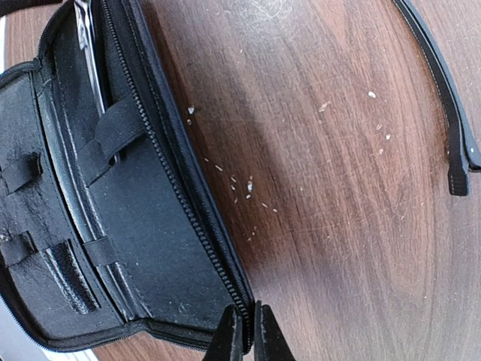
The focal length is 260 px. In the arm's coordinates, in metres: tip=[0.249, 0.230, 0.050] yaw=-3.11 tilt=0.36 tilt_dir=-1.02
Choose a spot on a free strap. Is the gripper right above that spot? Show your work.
Free strap: pixel (464, 154)
Spot straight below the gripper: (248, 315)
Offset right in the image ≈ 0.101 m
Offset up in the image ≈ 0.064 m
Image right, in the arm's axes = (cos(yaw), sin(yaw)) = (cos(-3.11), sin(-3.11)) = (-1.000, -0.032)
Image up, in the arm's axes = (-sin(yaw), cos(yaw)) = (0.032, -1.000)
Move = offset right * image right + offset up * image up = 0.101 * (-1.000, -0.032) + 0.064 * (0.032, -1.000) = (-0.099, -0.067) m
Goal = tip + move = (0.249, 0.230) + (-0.099, -0.067) = (0.150, 0.163) m
Distance to move = sqrt((-0.099)^2 + (-0.067)^2) = 0.120 m
Lined up (within 0.02 m)? 0.120 >= 0.02, so no
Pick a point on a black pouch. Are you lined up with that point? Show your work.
Black pouch: pixel (117, 250)
Spot straight below the gripper: (248, 315)
Offset right in the image ≈ -0.092 m
Offset up in the image ≈ 0.004 m
Image right, in the arm's axes = (cos(yaw), sin(yaw)) = (cos(-3.11), sin(-3.11)) = (-1.000, -0.032)
Image up, in the arm's axes = (-sin(yaw), cos(yaw)) = (0.032, -1.000)
Move = offset right * image right + offset up * image up = -0.092 * (-1.000, -0.032) + 0.004 * (0.032, -1.000) = (0.092, -0.001) m
Goal = tip + move = (0.249, 0.230) + (0.092, -0.001) = (0.341, 0.229) m
Distance to move = sqrt(0.092^2 + (-0.001)^2) = 0.092 m
Lined up (within 0.02 m)? 0.092 >= 0.02, so no
